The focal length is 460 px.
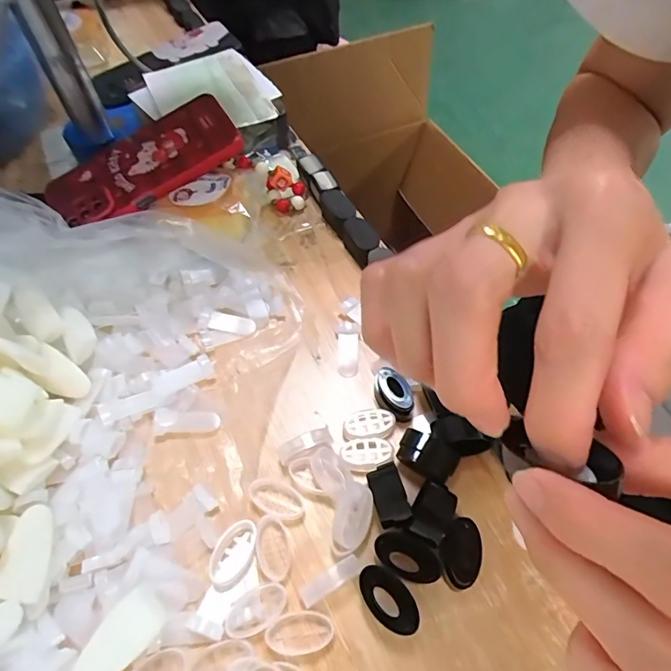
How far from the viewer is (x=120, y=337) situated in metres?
0.310

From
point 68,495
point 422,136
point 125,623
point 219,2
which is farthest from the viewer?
point 422,136

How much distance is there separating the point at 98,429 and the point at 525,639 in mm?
260

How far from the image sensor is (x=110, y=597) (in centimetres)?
22.7

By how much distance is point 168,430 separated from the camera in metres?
0.281

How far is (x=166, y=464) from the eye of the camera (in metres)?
0.275

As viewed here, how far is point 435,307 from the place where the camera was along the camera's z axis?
124 millimetres

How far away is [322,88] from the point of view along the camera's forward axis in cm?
80.6

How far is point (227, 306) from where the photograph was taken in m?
0.335

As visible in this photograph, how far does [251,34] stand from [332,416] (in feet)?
2.502

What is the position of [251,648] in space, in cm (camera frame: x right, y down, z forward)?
(-4.1, 15.2, 22.3)

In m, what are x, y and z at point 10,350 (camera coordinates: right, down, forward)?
(-0.191, 0.009, 0.270)

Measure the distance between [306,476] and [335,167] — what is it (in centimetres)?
79.7

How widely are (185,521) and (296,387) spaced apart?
102mm

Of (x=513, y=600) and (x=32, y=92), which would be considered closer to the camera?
(x=513, y=600)

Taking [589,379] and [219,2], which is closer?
[589,379]

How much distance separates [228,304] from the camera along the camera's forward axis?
1.101ft

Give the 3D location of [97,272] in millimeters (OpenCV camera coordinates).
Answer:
(-162, -43, 312)

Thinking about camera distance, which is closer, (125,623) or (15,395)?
(125,623)

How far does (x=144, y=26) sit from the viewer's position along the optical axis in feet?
2.011

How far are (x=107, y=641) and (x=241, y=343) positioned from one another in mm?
180

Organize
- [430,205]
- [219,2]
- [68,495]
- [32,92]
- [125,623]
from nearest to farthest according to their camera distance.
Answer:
1. [125,623]
2. [68,495]
3. [32,92]
4. [219,2]
5. [430,205]

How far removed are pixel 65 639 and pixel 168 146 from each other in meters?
0.336
